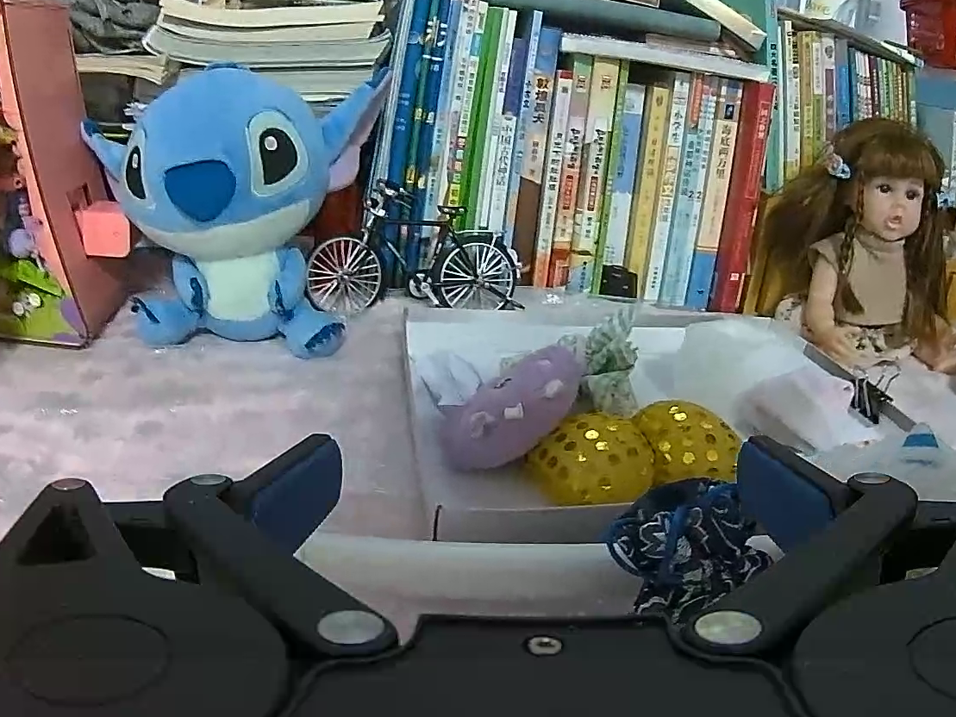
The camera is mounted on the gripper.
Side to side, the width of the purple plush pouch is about 3.6 cm.
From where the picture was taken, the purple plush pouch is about 29.2 cm away.
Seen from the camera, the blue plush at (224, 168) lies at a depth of 34.3 cm.
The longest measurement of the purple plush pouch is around 7.9 cm.
